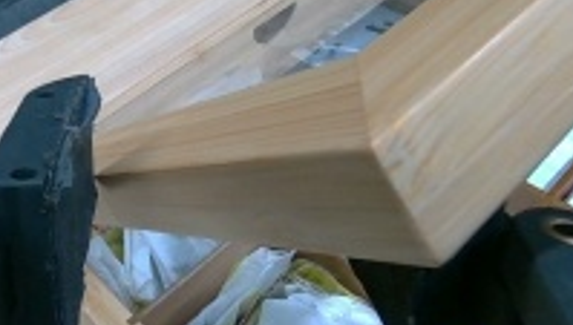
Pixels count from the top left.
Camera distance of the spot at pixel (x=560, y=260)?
It's about 0.078 metres away.

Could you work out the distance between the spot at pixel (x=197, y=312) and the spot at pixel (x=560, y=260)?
About 0.161 metres apart.

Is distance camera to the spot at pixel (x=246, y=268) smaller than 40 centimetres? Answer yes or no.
yes

